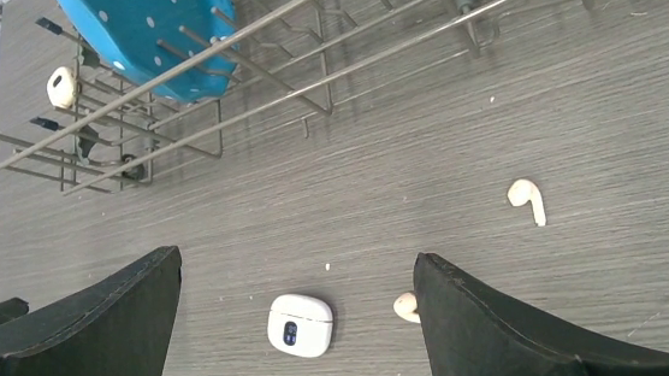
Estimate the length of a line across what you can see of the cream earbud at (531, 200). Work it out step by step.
Physical size: about 2.5 cm
Endpoints: (512, 185), (544, 211)
Apparent size = sqrt((544 - 512)^2 + (211 - 185)^2) = 41 px
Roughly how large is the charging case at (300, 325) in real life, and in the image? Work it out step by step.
Physical size: about 5.2 cm
Endpoints: (268, 319), (331, 332)
Apparent size = sqrt((331 - 268)^2 + (332 - 319)^2) = 64 px
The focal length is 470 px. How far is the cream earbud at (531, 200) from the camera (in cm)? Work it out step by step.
Distance = focal length * physical size / apparent size = 470 * 2.5 / 41 = 28.7 cm
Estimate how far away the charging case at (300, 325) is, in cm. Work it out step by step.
Distance = focal length * physical size / apparent size = 470 * 5.2 / 64 = 38.2 cm
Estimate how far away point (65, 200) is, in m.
0.589
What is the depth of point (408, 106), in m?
0.360
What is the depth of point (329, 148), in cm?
39.3
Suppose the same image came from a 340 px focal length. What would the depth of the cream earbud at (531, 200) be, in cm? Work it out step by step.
Distance = focal length * physical size / apparent size = 340 * 2.5 / 41 = 20.7 cm
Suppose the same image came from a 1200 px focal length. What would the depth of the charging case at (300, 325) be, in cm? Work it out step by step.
Distance = focal length * physical size / apparent size = 1200 * 5.2 / 64 = 97.5 cm
